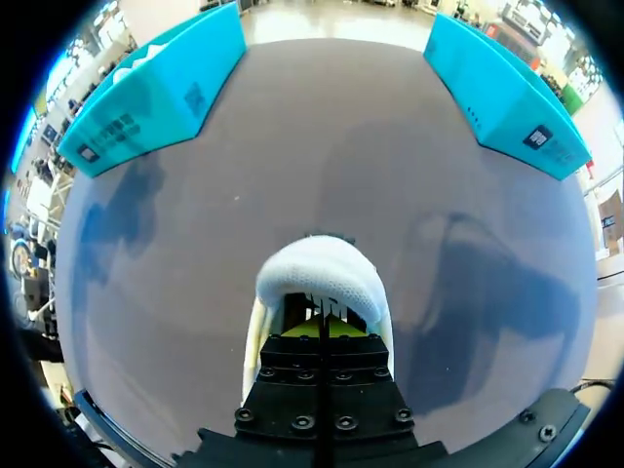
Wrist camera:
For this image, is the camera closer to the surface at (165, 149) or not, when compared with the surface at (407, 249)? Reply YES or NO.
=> NO
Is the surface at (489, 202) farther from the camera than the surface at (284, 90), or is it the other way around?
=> the surface at (284, 90)
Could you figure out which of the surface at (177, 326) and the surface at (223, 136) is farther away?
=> the surface at (223, 136)
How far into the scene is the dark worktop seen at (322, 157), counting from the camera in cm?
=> 20.4 centimetres
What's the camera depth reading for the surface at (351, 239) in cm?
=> 18.2 centimetres
